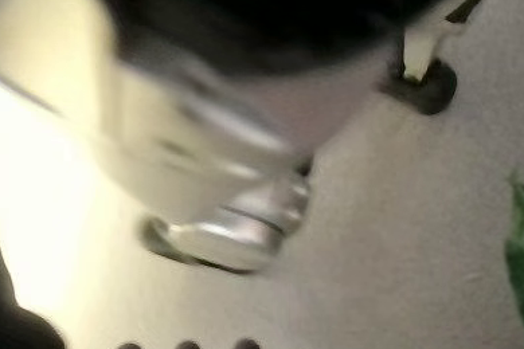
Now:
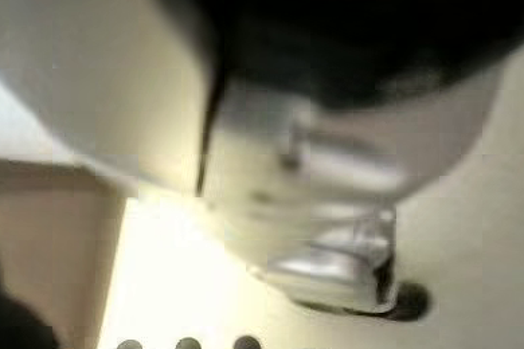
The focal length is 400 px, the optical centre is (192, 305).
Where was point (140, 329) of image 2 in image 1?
out of view
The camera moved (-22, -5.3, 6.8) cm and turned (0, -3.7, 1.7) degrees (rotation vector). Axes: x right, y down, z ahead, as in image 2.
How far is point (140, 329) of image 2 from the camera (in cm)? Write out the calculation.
Match in image 1: out of view, so can't triangulate
Estimated depth ≈ 66.5 cm
